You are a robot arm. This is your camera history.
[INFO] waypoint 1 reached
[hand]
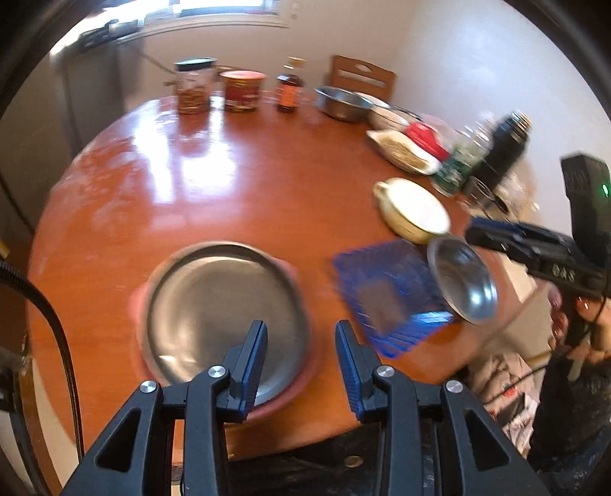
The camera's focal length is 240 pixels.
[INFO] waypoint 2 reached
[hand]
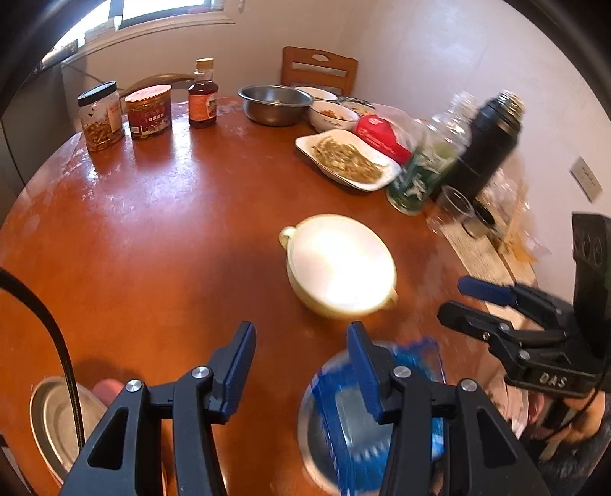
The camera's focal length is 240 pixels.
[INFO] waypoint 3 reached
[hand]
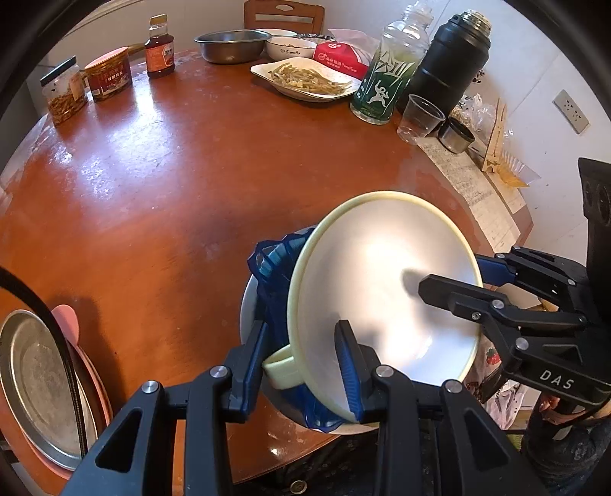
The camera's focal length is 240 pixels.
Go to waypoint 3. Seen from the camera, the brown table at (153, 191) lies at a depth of 19.5 cm.
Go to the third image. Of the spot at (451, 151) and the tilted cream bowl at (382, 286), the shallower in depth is the tilted cream bowl at (382, 286).
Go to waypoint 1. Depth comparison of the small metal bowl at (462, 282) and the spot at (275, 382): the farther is the small metal bowl at (462, 282).
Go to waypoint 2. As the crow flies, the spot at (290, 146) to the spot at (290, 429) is 43.9 cm.
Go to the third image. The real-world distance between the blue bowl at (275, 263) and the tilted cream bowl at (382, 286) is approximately 6.4 cm.
